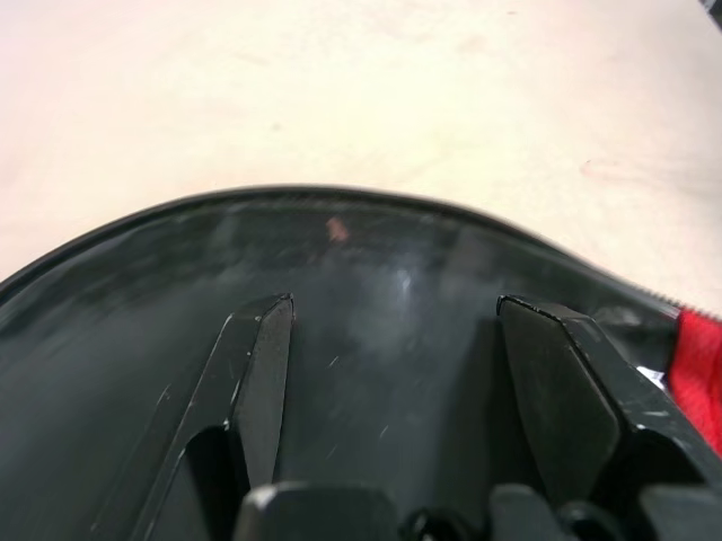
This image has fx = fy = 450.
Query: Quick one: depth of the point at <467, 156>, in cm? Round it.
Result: 16 centimetres
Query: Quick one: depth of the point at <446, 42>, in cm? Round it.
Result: 21 centimetres
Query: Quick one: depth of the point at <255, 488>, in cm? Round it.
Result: 7 centimetres
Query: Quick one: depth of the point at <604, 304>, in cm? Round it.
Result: 10 centimetres
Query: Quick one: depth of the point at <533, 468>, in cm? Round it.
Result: 9 centimetres
